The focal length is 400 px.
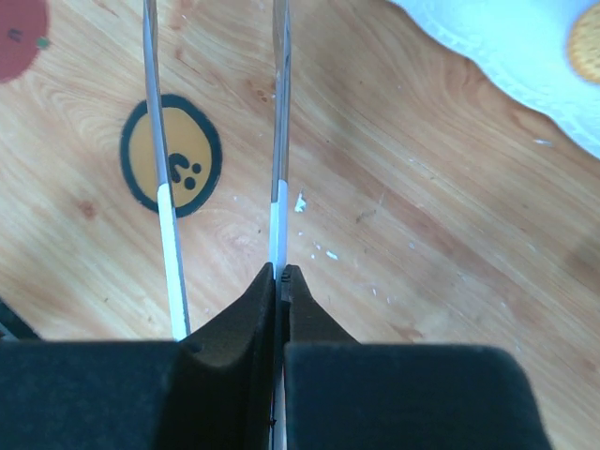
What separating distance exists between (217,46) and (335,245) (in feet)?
0.546

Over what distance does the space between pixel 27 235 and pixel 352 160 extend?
27.5cm

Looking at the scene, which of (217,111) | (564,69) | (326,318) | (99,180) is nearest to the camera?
(326,318)

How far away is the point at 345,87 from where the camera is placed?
27.3 cm

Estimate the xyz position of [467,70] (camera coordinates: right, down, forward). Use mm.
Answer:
(108, -99, 257)

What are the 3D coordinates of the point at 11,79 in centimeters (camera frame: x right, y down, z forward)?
(-23.8, -12.0, 32.7)

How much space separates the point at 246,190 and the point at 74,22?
194 mm

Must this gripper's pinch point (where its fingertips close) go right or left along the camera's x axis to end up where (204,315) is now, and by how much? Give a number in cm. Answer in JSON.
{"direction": "left", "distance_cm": 6.6}

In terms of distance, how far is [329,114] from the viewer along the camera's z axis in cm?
27.7

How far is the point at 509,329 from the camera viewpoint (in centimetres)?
26.1

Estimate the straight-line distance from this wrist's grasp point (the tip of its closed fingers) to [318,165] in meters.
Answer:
0.145

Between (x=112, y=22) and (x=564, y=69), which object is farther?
(x=112, y=22)

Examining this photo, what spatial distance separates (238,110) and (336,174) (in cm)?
8.5

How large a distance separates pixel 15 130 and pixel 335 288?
29.2cm

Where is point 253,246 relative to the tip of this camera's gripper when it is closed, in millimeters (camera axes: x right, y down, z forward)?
(-27, -3, 144)

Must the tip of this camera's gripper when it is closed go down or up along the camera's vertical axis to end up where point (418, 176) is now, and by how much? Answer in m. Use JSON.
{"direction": "up", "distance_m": 0.051}

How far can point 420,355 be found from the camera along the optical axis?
34mm

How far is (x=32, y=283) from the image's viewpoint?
1.101 feet

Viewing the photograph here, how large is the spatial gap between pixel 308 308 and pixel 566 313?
0.229 metres

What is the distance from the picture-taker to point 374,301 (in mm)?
278

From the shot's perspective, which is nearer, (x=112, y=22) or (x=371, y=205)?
(x=371, y=205)

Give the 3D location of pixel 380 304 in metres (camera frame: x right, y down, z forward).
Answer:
(0.055, 0.054, 0.277)

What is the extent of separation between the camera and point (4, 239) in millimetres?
339

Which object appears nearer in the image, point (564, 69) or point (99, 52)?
point (564, 69)

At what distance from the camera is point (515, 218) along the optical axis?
10.09 inches

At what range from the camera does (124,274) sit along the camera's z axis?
31.7 cm

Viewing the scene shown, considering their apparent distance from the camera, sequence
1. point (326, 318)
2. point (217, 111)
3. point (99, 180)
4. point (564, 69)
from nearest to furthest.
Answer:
1. point (326, 318)
2. point (564, 69)
3. point (217, 111)
4. point (99, 180)
